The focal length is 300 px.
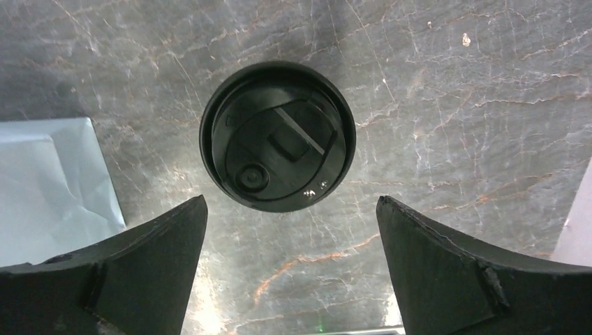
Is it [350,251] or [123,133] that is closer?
[123,133]

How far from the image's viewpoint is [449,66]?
0.816 ft

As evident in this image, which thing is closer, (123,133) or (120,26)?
(120,26)

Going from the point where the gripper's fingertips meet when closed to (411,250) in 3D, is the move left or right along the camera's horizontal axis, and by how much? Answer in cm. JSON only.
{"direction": "right", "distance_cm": 4.3}

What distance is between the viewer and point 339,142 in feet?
0.520

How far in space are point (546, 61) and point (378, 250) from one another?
22.8cm

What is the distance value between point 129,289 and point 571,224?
422 millimetres

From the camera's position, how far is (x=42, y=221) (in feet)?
0.627

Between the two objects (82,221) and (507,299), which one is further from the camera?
(82,221)

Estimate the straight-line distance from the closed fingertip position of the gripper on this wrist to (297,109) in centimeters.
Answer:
4.6

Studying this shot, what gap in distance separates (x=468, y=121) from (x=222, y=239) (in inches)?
10.16

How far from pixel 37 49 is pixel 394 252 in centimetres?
28.5

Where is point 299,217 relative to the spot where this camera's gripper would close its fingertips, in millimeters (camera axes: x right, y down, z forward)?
(6, 32, 150)

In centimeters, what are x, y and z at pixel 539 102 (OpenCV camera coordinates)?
(21.8, -5.9, 26.7)

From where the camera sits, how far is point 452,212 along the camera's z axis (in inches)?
12.15

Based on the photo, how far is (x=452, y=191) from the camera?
0.978ft

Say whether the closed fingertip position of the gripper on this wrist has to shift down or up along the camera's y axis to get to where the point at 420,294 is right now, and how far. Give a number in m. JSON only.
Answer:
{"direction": "down", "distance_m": 0.025}

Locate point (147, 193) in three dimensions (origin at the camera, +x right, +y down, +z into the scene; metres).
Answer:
(-0.136, 0.023, 0.279)

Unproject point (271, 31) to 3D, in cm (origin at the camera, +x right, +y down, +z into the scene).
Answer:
(-1.7, -10.5, 23.0)

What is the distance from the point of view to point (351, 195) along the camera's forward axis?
293 millimetres

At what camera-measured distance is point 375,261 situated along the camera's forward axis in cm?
32.9

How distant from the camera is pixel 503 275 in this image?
0.061 m

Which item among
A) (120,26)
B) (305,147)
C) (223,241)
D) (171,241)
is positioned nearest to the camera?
(171,241)

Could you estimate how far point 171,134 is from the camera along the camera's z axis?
25.8 centimetres

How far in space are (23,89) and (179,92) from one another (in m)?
0.121

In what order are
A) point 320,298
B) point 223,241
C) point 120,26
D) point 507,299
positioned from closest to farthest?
point 507,299
point 120,26
point 223,241
point 320,298

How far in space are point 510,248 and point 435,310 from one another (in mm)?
319
